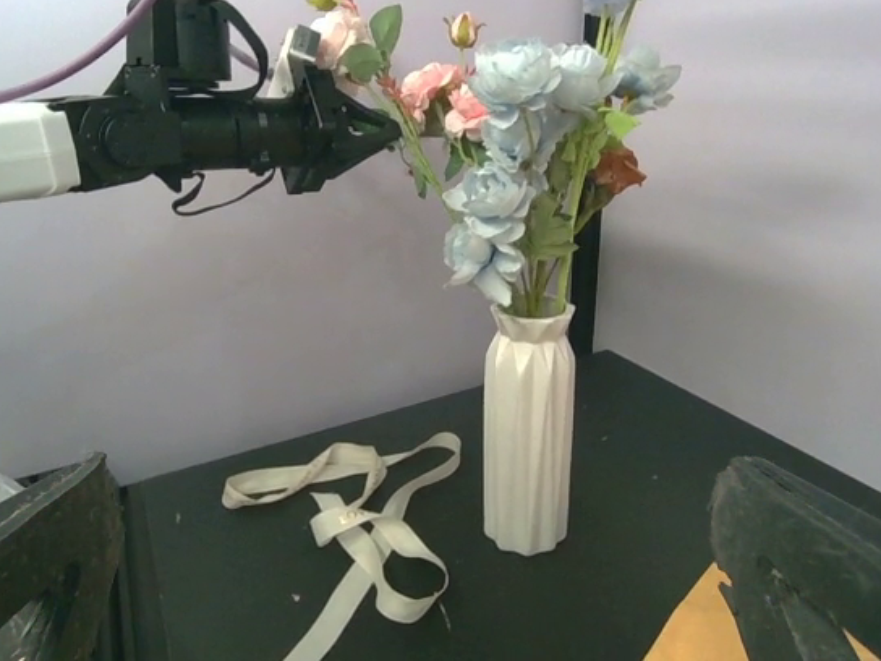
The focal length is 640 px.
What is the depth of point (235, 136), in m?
0.47
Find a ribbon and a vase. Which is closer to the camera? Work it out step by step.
Ribbon: pixel (340, 522), depth: about 61.3 cm
Vase: pixel (530, 360), depth: about 53.5 cm
Compare the depths: 53.5 < 61.3
Closer: vase
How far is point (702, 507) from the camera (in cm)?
64.6
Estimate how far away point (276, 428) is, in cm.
86.0
